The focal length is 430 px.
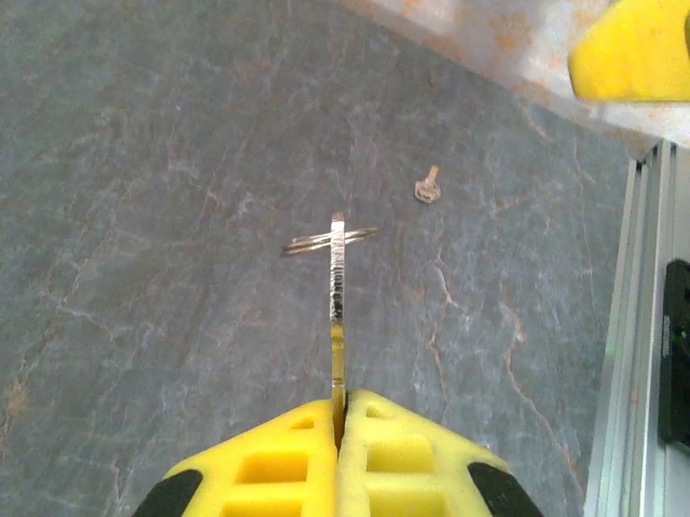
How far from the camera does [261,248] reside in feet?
1.127

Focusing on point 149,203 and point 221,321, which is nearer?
point 221,321

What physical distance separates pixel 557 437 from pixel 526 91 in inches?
18.21

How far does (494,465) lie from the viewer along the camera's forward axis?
62 millimetres

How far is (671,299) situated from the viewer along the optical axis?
40.0cm

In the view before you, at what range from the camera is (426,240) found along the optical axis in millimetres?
383

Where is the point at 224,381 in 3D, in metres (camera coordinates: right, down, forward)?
(-0.077, 0.082, 0.284)

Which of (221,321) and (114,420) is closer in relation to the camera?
(114,420)

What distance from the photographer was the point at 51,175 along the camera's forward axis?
33.7 centimetres

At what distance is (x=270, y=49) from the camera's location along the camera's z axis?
48.0 cm

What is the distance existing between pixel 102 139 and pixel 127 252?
12.0cm

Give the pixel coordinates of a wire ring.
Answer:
[325,240]

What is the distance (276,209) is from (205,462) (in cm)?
31.3

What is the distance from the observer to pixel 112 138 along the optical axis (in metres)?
0.369

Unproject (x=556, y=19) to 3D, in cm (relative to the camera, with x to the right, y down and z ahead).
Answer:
(26.7, -29.5, 51.7)

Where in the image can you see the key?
(336,289)

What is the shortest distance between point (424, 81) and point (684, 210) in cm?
33.7

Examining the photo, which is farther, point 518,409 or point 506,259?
point 506,259

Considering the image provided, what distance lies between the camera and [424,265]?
36.9cm
